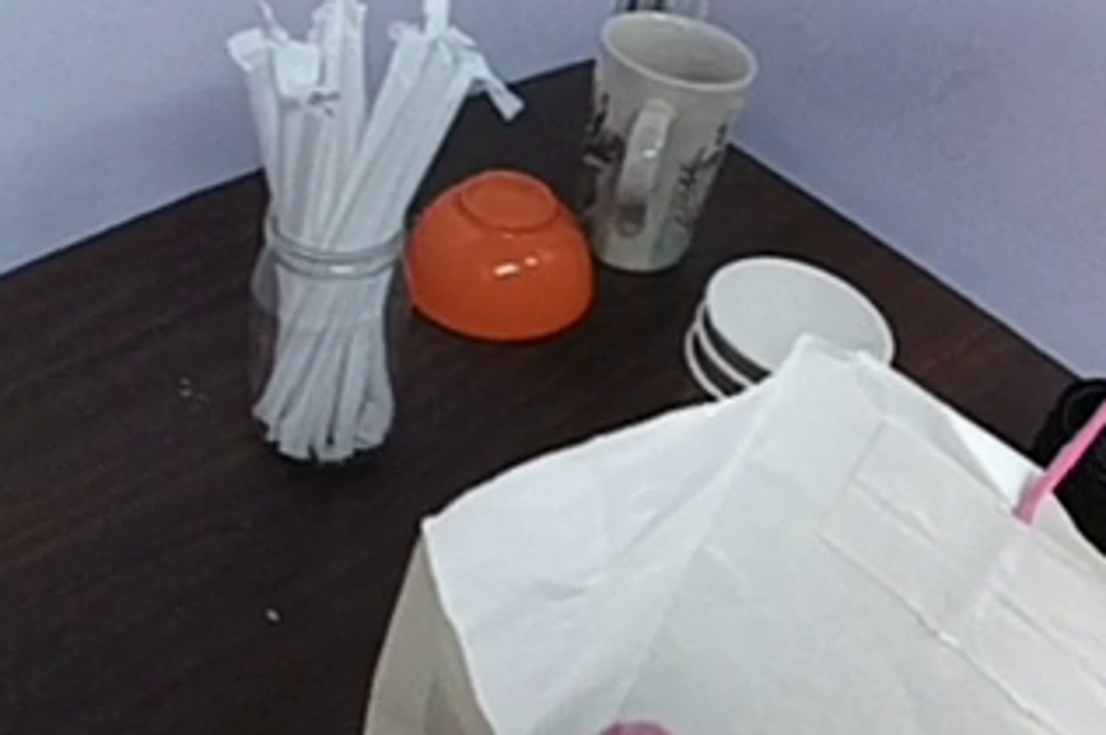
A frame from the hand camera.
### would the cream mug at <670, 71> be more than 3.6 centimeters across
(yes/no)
yes

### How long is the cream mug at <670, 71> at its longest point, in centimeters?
I'd say 15.9 centimeters.

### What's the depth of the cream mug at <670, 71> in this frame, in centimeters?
The camera is 68.1 centimeters from the cream mug at <670, 71>.

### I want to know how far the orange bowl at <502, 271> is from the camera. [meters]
I'd estimate 0.629 meters.

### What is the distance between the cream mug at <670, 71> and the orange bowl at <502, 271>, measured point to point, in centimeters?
roughly 16.7 centimeters

